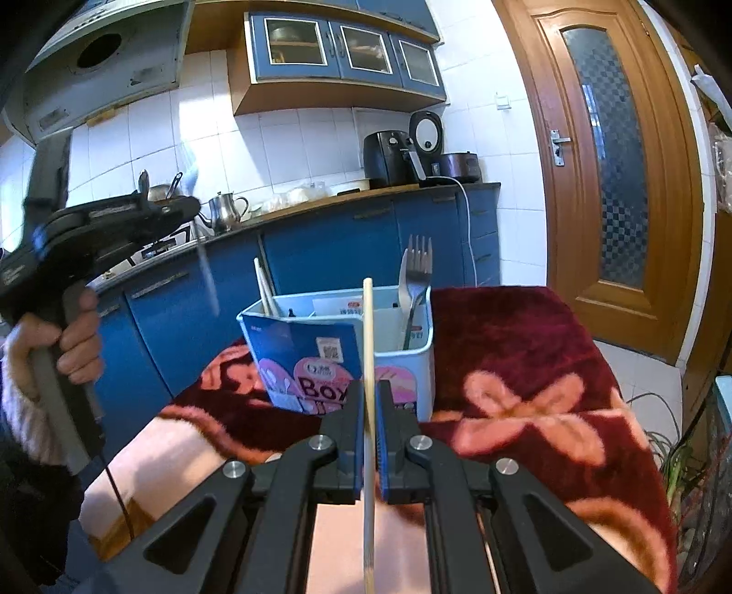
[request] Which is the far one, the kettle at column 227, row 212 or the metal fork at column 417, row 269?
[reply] kettle
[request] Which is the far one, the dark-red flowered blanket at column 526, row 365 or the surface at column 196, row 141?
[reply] surface at column 196, row 141
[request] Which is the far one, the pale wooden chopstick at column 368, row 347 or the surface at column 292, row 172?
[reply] surface at column 292, row 172
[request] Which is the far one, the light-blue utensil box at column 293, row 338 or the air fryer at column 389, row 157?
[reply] air fryer
